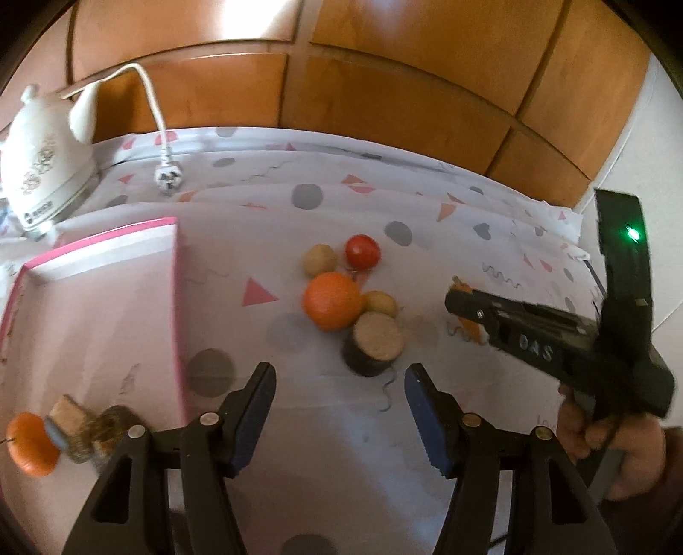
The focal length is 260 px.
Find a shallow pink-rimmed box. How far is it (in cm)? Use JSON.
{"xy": [115, 315], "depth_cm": 13.4}
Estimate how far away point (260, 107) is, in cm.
28.4
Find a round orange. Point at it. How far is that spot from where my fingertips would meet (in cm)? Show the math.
Where the fingertips would meet: pixel (338, 365), depth ≈ 13.1 cm
Round orange: pixel (333, 303), depth ≈ 15.3 cm
Forward = object depth − fingertip depth = 15.3 − 13.1 = 2.2 cm
Right of the fingertips ≈ -0.3 cm
Down from the fingertips ≈ -3.1 cm
Straight-line distance = √(forward² + right² + down²) = √(2.2² + (-0.3)² + (-3.1)²) = 3.8 cm
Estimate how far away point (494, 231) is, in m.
0.308
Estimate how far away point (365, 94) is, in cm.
28.9
